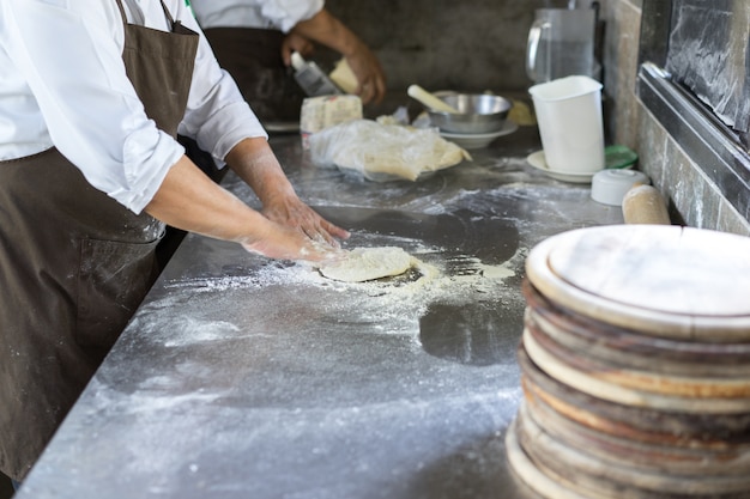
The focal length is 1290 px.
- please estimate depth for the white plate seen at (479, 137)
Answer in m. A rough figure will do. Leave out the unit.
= 3.2
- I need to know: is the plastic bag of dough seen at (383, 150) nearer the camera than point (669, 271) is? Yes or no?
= No.
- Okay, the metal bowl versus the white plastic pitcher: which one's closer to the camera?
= white plastic pitcher
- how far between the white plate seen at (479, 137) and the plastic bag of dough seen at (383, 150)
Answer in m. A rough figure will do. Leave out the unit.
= 0.4
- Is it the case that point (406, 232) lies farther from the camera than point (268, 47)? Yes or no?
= No.
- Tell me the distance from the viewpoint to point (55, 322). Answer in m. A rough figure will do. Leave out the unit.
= 2.4
